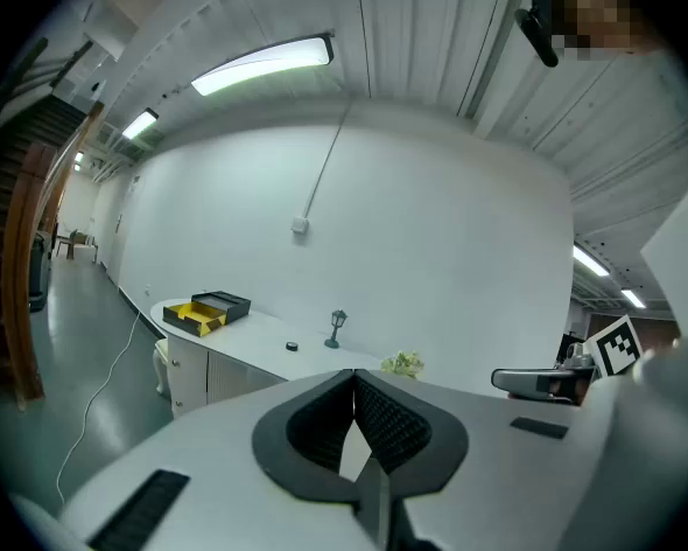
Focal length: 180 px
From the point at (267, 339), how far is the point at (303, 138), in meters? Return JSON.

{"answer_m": 1.408}

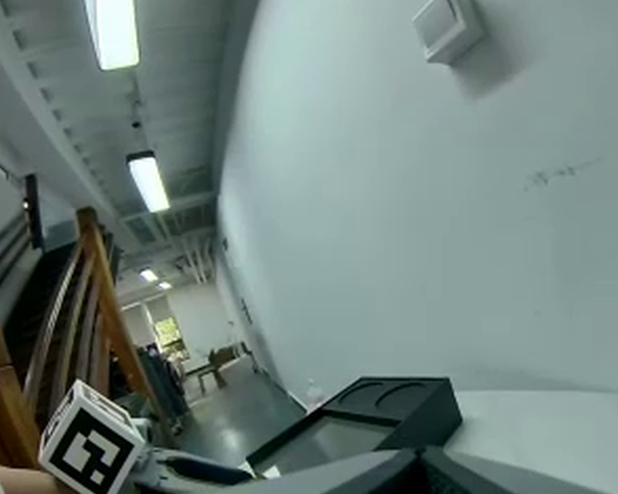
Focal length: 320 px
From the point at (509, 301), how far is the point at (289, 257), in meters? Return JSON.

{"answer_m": 1.171}

